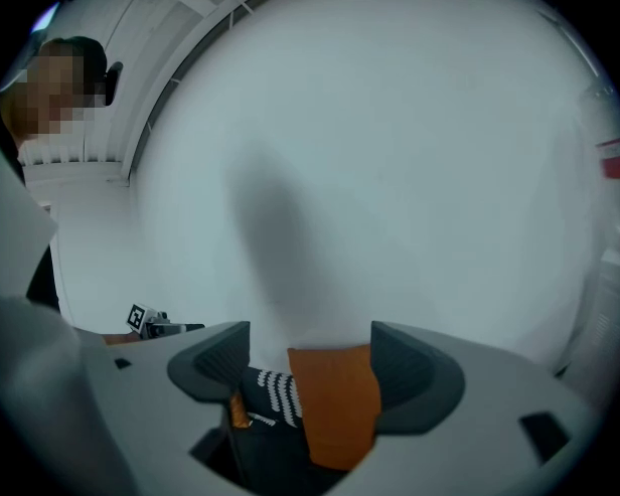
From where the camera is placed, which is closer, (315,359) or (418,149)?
(418,149)

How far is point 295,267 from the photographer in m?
0.436

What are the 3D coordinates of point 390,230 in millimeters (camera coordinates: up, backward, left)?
(39, -323, -182)

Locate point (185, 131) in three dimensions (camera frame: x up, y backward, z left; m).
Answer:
(0.642, -0.563, 0.675)

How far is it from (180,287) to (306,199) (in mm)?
998

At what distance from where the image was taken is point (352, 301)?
38.5cm

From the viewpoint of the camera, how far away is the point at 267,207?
1.434ft

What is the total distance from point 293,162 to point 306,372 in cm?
62.3

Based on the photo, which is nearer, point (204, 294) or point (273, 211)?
point (273, 211)

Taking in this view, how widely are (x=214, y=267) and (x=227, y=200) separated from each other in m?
0.292

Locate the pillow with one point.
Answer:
[332, 407]

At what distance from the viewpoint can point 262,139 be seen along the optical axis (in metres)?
0.404

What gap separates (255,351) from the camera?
603mm

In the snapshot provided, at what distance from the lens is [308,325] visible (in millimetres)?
454

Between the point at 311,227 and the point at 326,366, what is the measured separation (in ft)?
1.331

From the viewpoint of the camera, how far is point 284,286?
18.27 inches

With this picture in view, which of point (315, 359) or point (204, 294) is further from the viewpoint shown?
point (204, 294)

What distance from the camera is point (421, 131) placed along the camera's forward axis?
0.250 m
